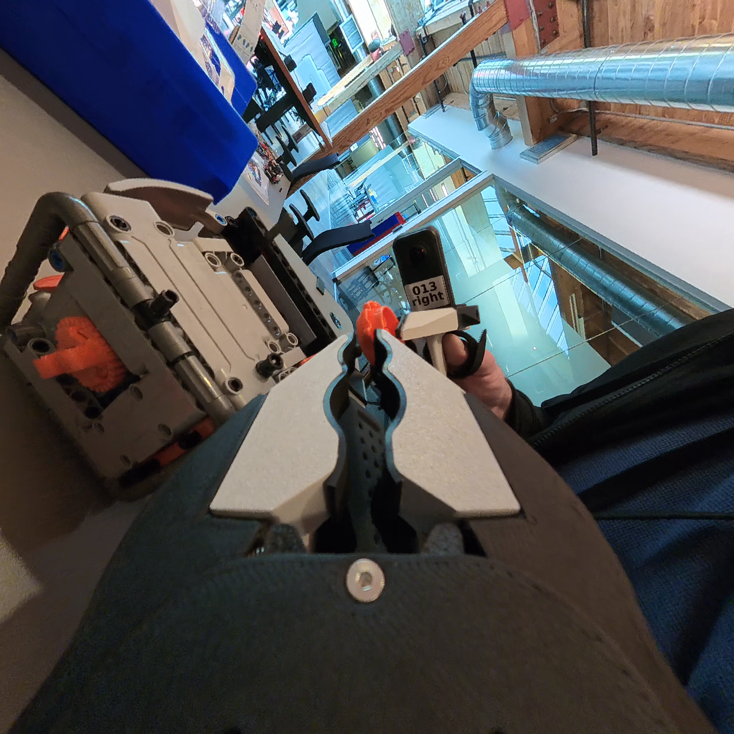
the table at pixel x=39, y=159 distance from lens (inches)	7.7
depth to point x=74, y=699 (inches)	1.6
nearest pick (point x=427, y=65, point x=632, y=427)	point x=632, y=427
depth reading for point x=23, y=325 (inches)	4.6
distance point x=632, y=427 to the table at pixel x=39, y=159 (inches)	19.4
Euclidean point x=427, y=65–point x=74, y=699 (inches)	166.5
